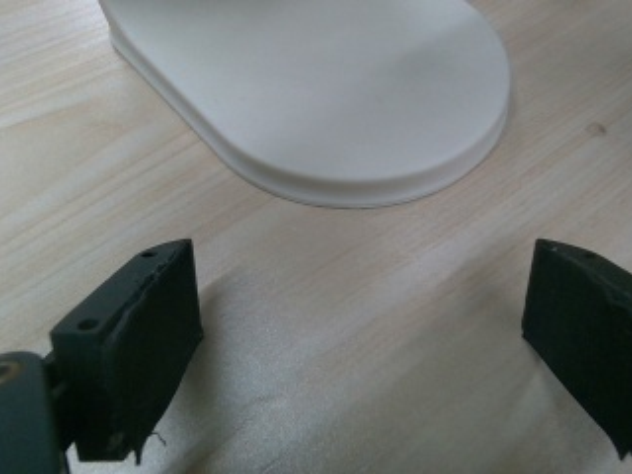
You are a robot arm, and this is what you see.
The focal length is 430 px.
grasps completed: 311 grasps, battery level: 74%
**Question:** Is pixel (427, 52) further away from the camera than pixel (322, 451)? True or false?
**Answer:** true

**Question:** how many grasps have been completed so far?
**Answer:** 311 grasps have been completed.

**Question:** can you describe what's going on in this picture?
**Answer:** two dark gripper fingers are open above a pale wood-grain surface, with nothing between them. a smooth white object with a rounded end sits at the top of the view, partly cut off.

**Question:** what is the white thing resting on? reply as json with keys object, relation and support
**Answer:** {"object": "white thing", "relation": "on", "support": "wood-grain surface"}

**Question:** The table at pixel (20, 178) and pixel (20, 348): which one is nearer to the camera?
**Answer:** Pixel (20, 348) is closest.

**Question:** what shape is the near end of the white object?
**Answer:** it's rounded, kind of like a half circle.

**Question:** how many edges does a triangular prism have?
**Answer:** nine edges

